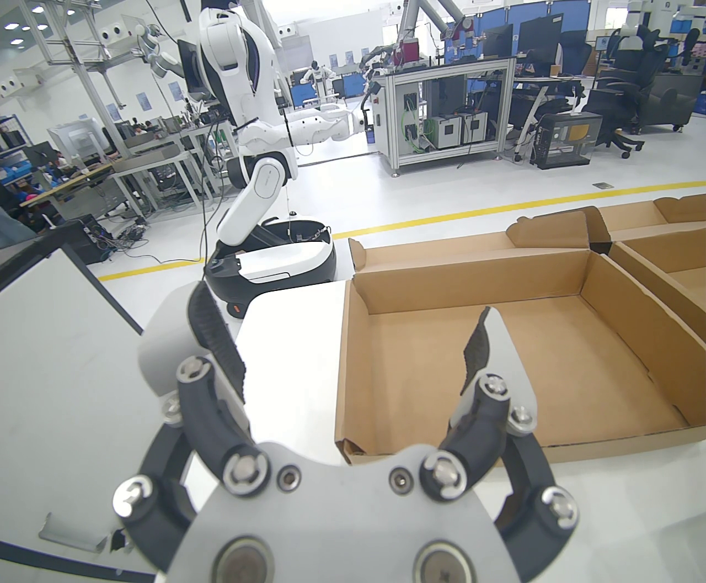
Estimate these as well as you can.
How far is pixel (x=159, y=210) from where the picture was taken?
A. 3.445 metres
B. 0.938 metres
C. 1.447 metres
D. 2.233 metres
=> A
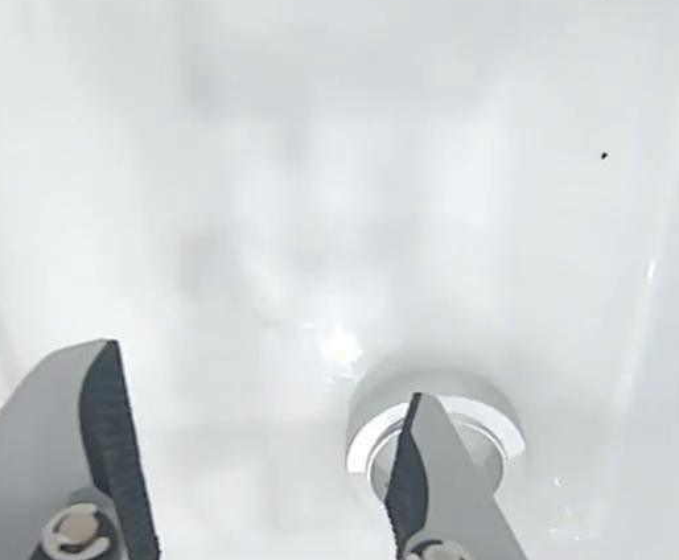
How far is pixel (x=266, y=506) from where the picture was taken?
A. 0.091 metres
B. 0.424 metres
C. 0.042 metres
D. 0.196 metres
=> D
